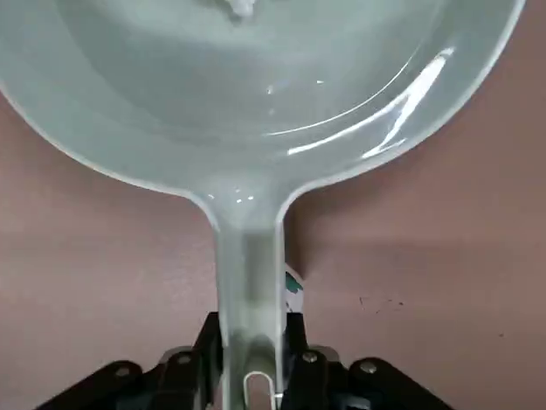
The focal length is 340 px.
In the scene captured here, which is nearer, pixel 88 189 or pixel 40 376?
pixel 88 189

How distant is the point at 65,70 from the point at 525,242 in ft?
0.924

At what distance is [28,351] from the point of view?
10.71 inches

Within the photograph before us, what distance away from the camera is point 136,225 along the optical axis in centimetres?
22.2

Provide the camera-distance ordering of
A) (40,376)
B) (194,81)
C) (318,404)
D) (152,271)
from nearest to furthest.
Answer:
(318,404)
(194,81)
(152,271)
(40,376)

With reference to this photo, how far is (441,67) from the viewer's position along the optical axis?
0.152m

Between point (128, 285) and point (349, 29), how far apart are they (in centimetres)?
21.6

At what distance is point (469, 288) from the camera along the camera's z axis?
0.229m

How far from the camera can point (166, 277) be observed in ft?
0.777

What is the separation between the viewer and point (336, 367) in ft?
0.357

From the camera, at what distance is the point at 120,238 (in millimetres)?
226

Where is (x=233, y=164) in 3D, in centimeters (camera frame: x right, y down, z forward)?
(-1.9, -2.0, 16.8)

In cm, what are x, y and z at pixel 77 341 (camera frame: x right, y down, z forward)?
(-15.4, 10.8, 26.5)

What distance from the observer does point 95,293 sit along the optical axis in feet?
0.806

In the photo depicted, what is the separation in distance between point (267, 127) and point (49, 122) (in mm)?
101

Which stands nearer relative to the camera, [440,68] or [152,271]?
[440,68]

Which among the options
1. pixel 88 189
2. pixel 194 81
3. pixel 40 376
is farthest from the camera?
pixel 40 376

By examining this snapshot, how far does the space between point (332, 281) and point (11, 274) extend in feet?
0.751

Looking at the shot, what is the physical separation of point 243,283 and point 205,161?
0.064 m

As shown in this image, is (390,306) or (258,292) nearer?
(258,292)

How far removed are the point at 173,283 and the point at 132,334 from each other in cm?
6.2

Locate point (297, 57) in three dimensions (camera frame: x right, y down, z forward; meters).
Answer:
(0.013, -0.079, 0.181)

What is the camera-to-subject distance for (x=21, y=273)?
24.2cm
